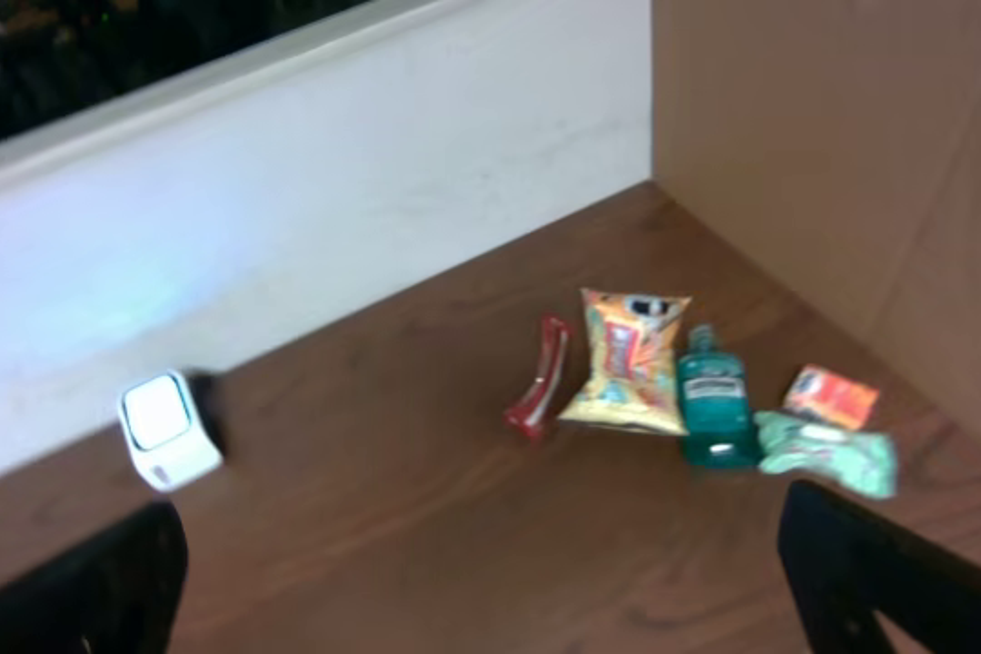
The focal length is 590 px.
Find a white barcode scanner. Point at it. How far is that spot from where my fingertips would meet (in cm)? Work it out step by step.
Where the fingertips would meet: at (465, 540), depth ≈ 9.5 cm
White barcode scanner: at (175, 455), depth ≈ 69.8 cm
Ahead = object depth - fingertip depth = 69.8 - 9.5 = 60.3 cm
Right of the fingertips ≈ -34.6 cm
Down from the fingertips ≈ 12.1 cm
Distance = √(ahead² + right² + down²) = √(60.3² + (-34.6)² + 12.1²) = 70.6 cm
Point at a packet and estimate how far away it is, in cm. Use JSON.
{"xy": [627, 398], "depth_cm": 65.0}
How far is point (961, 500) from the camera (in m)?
0.558
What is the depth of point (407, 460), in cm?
70.5
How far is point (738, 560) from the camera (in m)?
0.564
